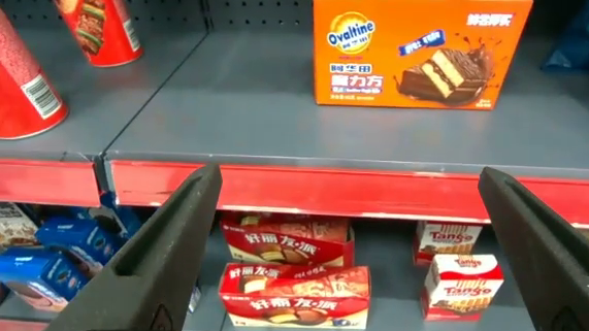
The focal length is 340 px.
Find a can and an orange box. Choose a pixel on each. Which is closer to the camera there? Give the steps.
Can: at (97, 19), depth ≈ 40.6 cm
Orange box: at (418, 53), depth ≈ 30.1 cm
Comparison: 30.1 < 40.6
Answer: orange box
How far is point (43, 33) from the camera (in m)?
0.51
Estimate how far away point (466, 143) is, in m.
0.29
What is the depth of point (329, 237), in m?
0.60
